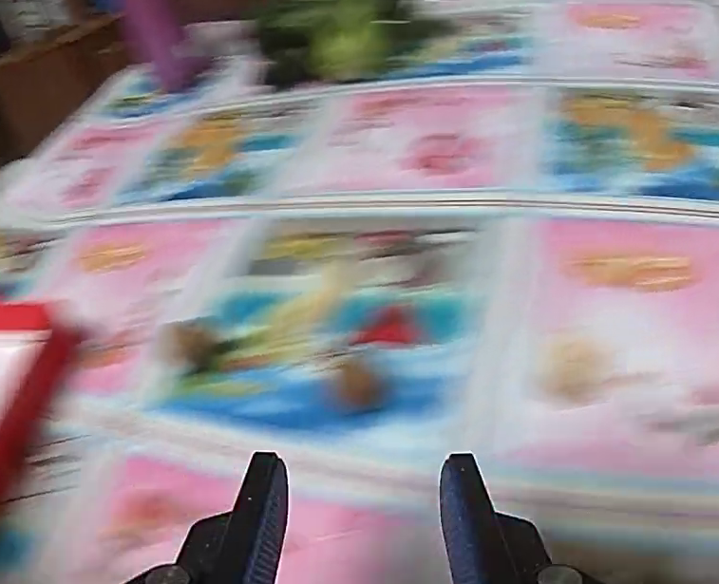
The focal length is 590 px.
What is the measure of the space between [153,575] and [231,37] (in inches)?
26.01

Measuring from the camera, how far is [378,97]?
0.41 metres

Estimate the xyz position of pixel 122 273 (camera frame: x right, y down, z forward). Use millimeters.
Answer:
(-138, -11, 322)

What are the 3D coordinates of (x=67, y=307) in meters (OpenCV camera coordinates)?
(-0.172, 0.008, 0.315)

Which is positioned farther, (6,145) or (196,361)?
(6,145)

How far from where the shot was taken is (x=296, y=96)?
1.449 ft

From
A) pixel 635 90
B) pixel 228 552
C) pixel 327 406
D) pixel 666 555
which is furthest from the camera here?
pixel 635 90

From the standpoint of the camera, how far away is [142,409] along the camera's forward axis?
0.24m

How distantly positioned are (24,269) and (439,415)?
1.044 feet

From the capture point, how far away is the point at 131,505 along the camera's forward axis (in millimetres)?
204

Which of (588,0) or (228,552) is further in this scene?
(588,0)

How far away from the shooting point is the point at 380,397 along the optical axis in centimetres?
21.5

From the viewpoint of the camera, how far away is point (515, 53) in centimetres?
41.3

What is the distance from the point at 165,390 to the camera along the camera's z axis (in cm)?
24.6

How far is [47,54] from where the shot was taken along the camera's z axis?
131.7cm

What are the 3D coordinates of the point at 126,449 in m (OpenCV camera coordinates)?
(-0.098, 0.065, 0.225)

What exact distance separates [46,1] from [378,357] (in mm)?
1798

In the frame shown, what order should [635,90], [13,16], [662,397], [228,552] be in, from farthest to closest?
[13,16] > [635,90] > [662,397] > [228,552]

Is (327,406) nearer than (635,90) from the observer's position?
Yes

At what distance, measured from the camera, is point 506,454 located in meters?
0.18

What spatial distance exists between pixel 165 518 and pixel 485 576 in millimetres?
155

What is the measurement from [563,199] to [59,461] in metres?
0.27

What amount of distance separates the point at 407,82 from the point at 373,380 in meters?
0.27
